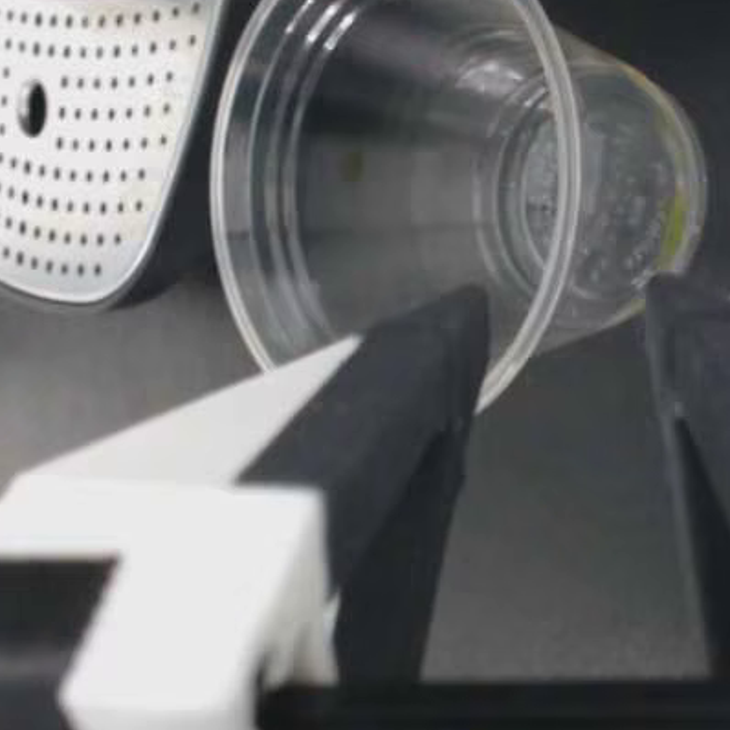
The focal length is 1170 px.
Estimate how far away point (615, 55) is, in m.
0.261
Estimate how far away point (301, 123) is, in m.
0.236
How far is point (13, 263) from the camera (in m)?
0.363
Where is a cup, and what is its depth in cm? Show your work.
Location: (420, 142)
Opposite edges: (241, 42), (588, 333)
Size in pixels = sqrt((588 - 241)**2 + (333 - 42)**2) = 453 px
Actual size ~ 9.6 cm
Distance from the camera = focal length * actual size / size in pixels = 1170 * 9.6 / 453 = 24.8 cm
